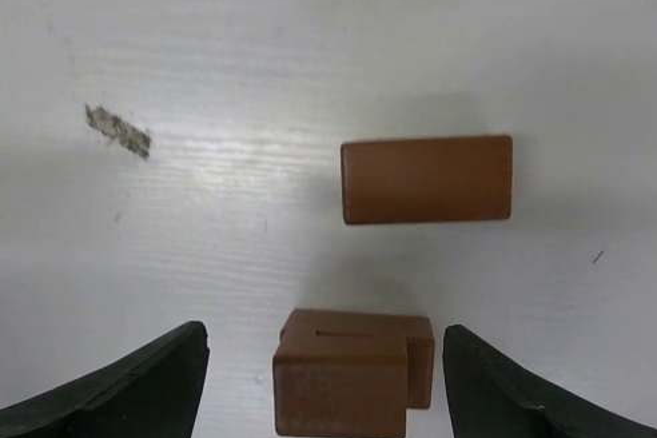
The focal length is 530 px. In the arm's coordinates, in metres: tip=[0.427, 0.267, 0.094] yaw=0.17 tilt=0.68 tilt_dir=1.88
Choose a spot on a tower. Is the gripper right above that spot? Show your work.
Tower: at (345, 386)
Where the gripper would land: (350, 278)
Gap right in the picture ≈ 0.004 m
Gap up in the picture ≈ -0.023 m
Picture right, in the arm's axes = (cos(yaw), sin(yaw)) = (cos(0.17), sin(0.17)) = (0.986, 0.169)
Picture up, in the arm's axes = (-sin(yaw), cos(yaw)) = (-0.169, 0.986)
Move = gap right · picture right + gap up · picture up = 0.004 · (0.986, 0.169) + (-0.023) · (-0.169, 0.986) = (0.008, -0.022) m
Goal = tip + move = (0.427, 0.267) + (0.008, -0.022) = (0.435, 0.245) m
Distance to move = √(0.008² + (-0.022)²) = 0.023 m
Lined up (within 0.02 m)? 0.023 ≥ 0.02, so no
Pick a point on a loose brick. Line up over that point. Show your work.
Loose brick: at (427, 179)
Where the gripper would land: (350, 278)
Gap right in the picture ≈ 0.030 m
Gap up in the picture ≈ 0.043 m
Picture right, in the arm's axes = (cos(yaw), sin(yaw)) = (cos(0.17), sin(0.17)) = (0.986, 0.169)
Picture up, in the arm's axes = (-sin(yaw), cos(yaw)) = (-0.169, 0.986)
Move = gap right · picture right + gap up · picture up = 0.030 · (0.986, 0.169) + 0.043 · (-0.169, 0.986) = (0.022, 0.047) m
Goal = tip + move = (0.427, 0.267) + (0.022, 0.047) = (0.449, 0.314) m
Distance to move = √(0.022² + 0.047²) = 0.052 m
Lined up to begin with (within 0.02 m)? 0.052 ≥ 0.02, so no
